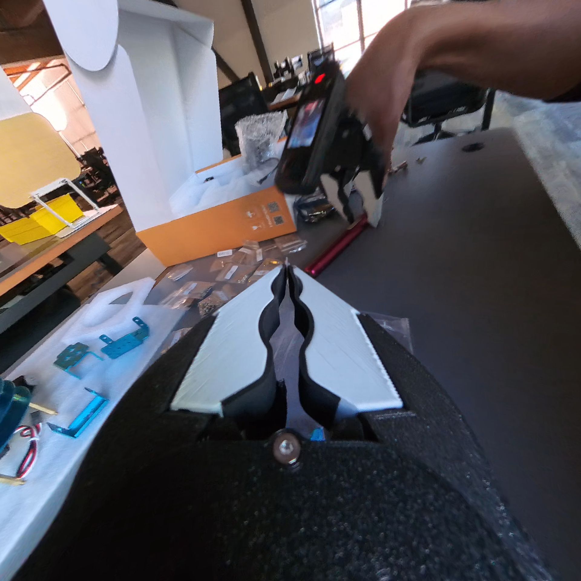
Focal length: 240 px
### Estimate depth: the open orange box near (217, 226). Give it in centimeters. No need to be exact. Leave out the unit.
43

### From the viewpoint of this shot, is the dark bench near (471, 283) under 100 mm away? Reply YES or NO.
NO.

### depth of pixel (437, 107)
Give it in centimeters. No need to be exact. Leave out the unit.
175

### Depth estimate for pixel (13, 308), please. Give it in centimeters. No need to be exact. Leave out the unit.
87

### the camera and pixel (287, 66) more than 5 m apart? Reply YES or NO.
NO.

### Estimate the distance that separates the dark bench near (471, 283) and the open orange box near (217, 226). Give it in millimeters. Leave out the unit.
377

